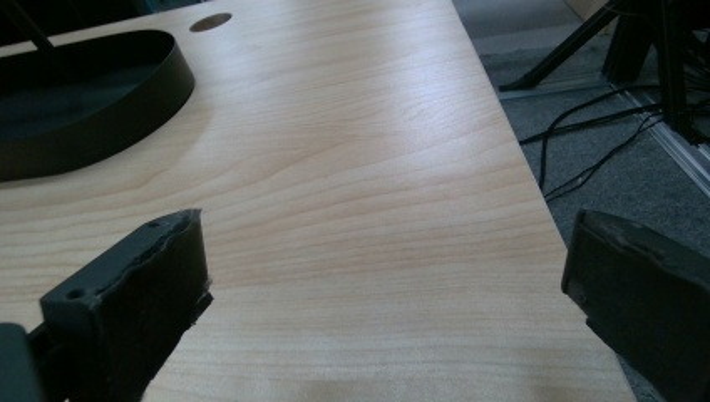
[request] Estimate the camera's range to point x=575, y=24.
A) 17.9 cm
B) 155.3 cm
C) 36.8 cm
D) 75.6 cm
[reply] B)
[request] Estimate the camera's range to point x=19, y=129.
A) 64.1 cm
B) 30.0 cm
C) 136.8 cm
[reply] B)
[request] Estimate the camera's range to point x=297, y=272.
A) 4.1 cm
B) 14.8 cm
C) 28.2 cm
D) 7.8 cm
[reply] B)
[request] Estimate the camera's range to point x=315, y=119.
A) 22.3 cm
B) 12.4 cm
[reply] A)
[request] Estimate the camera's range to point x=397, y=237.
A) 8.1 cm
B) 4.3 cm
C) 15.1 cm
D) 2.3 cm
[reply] C)
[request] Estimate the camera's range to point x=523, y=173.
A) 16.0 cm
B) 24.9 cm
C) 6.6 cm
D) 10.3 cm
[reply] A)
